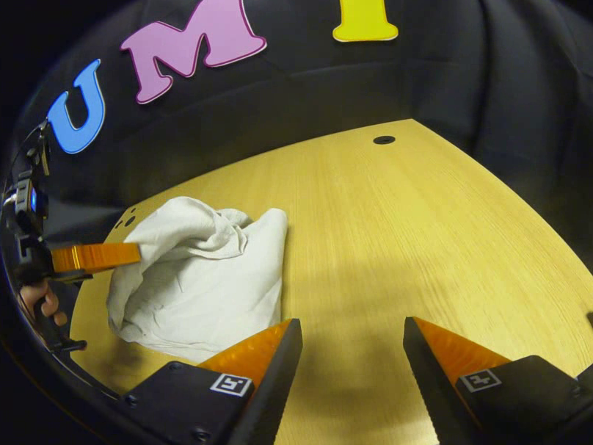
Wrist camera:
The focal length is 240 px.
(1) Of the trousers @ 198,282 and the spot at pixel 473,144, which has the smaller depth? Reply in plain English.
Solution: Comparing the trousers @ 198,282 and the spot at pixel 473,144, the smaller distance from the camera belongs to the trousers @ 198,282.
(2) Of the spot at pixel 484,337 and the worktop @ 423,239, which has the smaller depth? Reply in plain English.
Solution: Comparing the spot at pixel 484,337 and the worktop @ 423,239, the smaller distance from the camera belongs to the spot at pixel 484,337.
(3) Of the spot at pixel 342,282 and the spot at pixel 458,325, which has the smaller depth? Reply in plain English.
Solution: Comparing the spot at pixel 342,282 and the spot at pixel 458,325, the smaller distance from the camera belongs to the spot at pixel 458,325.
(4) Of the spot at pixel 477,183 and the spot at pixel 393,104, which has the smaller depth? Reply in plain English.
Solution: Comparing the spot at pixel 477,183 and the spot at pixel 393,104, the smaller distance from the camera belongs to the spot at pixel 477,183.
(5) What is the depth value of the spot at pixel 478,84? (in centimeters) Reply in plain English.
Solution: Relative to the camera, the spot at pixel 478,84 sits at a depth of 39.3cm.
